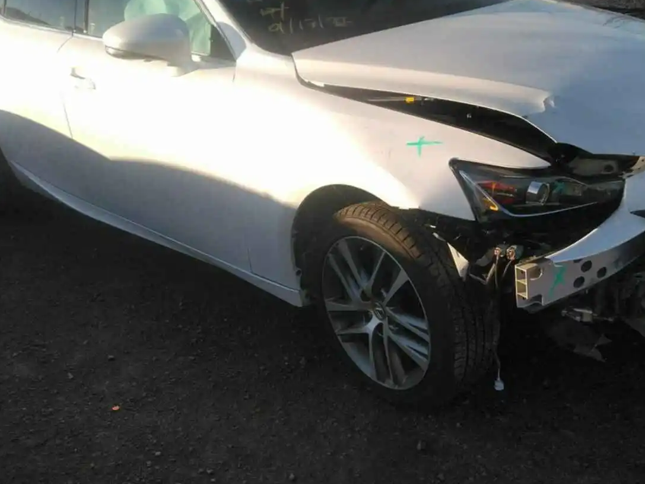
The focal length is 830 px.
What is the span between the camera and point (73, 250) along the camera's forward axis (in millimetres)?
4755

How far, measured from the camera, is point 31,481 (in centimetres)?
300

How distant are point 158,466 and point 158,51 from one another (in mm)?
1546

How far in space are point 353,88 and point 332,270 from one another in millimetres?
670

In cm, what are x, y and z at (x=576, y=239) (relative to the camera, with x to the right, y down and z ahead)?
(78, -1, 253)

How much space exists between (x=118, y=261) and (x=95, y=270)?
13cm

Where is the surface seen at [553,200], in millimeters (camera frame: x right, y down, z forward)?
(716, -129, 2533)

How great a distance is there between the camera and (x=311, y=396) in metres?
3.23

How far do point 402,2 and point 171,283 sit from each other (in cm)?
178

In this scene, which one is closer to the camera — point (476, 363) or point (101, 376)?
point (476, 363)

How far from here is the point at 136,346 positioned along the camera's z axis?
372 cm

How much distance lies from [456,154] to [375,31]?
103 centimetres

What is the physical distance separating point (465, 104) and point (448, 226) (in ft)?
1.44

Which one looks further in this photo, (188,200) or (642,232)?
(188,200)

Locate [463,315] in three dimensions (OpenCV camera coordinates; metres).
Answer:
(0.46, 0.24, 2.70)

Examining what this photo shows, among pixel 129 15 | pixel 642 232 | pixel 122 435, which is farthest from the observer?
pixel 129 15

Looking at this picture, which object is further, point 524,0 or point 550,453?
point 524,0

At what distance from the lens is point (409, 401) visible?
2.99 m

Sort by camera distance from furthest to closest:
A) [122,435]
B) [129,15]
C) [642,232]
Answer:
[129,15]
[122,435]
[642,232]

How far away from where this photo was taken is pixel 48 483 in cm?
297

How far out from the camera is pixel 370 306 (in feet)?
9.90

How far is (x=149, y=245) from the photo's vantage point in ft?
15.3

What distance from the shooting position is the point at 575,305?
102 inches
